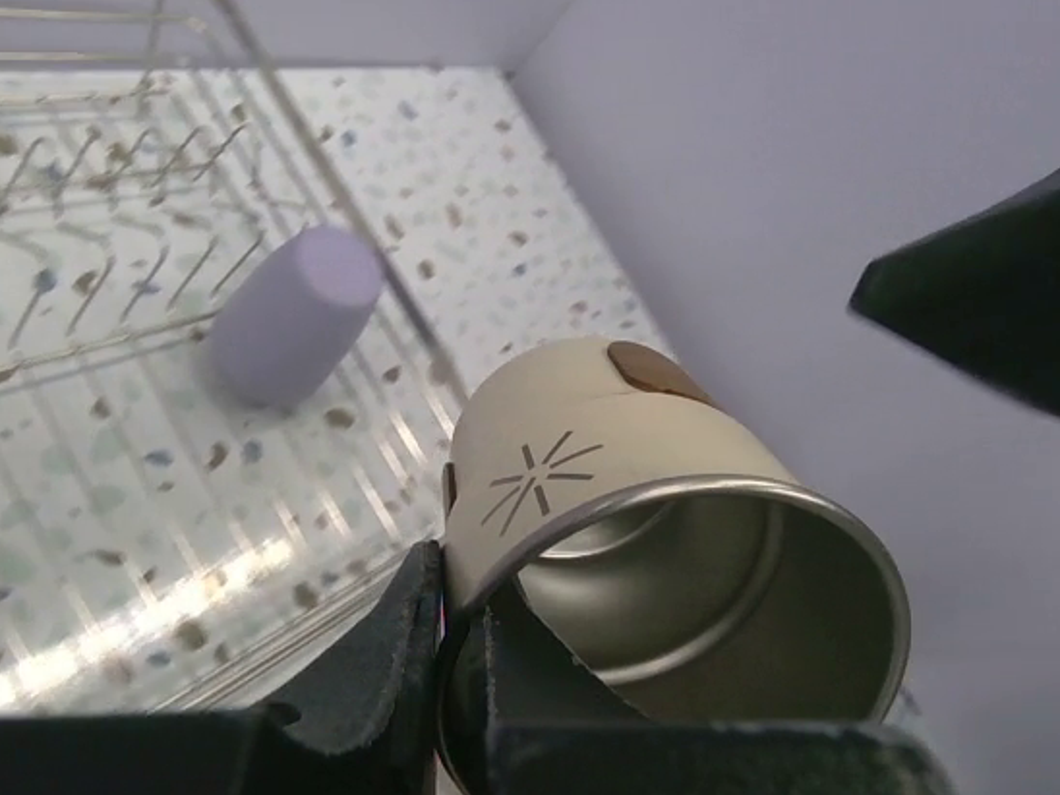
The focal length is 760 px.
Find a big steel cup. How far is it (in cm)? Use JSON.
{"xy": [720, 592], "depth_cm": 16.2}
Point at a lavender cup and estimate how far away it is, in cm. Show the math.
Location: (283, 331)
Edge pixels: (248, 277), (343, 353)
Apparent size = √((343 − 248)² + (353 − 277)²) = 122 px
Actual size ≈ 6.7 cm
Depth = focal length × actual size / apparent size = 760 × 6.7 / 122 = 41.7 cm
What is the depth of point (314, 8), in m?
0.604
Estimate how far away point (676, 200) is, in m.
0.790
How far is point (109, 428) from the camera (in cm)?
43.7
